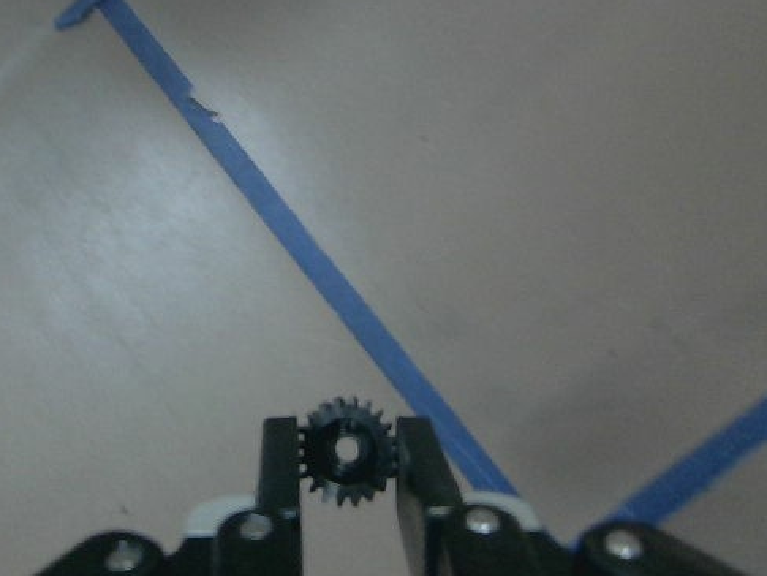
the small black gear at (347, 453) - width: 1.8 cm.
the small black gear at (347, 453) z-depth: 14.7 cm.
